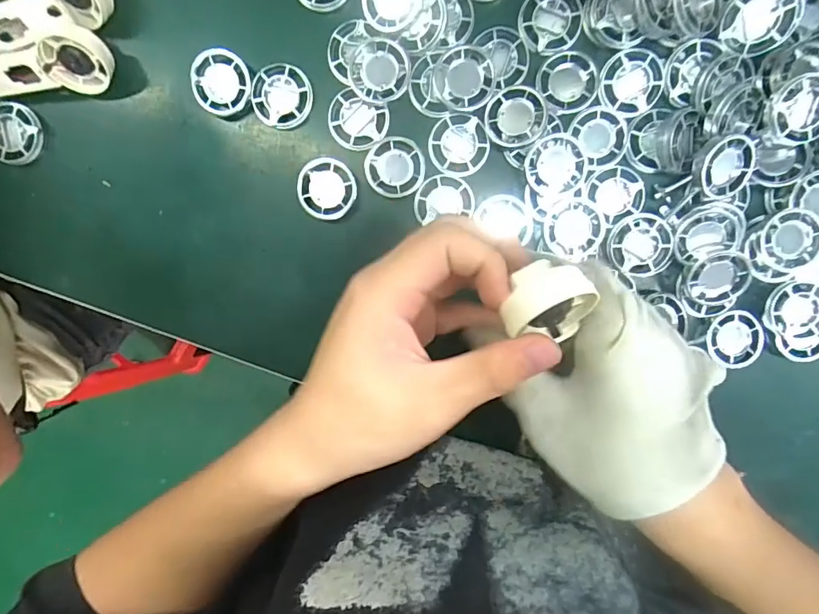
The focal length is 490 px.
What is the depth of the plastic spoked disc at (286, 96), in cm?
31.8
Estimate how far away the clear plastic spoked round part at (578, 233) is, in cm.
31.5
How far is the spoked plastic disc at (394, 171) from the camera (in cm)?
31.8
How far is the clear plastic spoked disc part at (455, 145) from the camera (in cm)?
31.5
